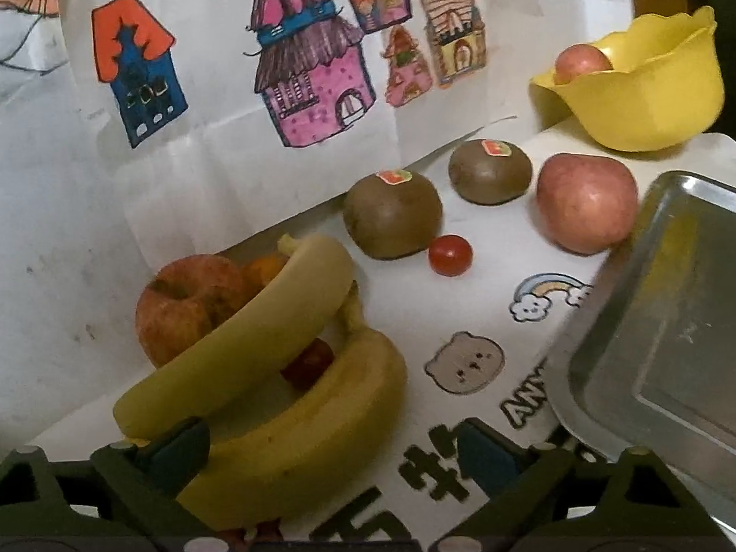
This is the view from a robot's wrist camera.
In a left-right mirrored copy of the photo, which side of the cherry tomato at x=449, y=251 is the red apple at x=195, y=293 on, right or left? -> Right
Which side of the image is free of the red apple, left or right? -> Right
